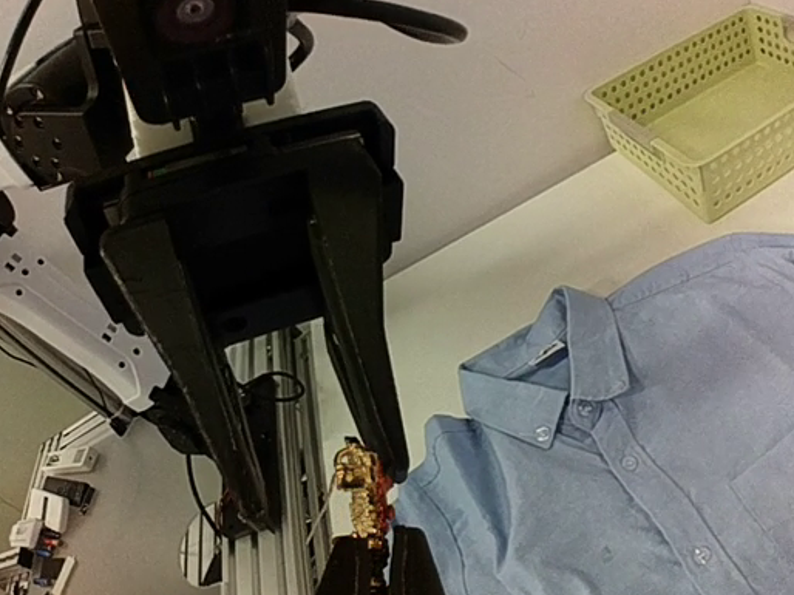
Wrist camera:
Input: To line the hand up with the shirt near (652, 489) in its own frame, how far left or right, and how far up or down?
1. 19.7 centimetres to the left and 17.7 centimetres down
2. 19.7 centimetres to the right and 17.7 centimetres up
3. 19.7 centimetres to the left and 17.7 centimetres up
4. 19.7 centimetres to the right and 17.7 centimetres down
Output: 4. 19.7 centimetres to the right and 17.7 centimetres down
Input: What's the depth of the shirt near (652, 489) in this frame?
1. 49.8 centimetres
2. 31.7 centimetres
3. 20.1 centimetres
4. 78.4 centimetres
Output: 2. 31.7 centimetres
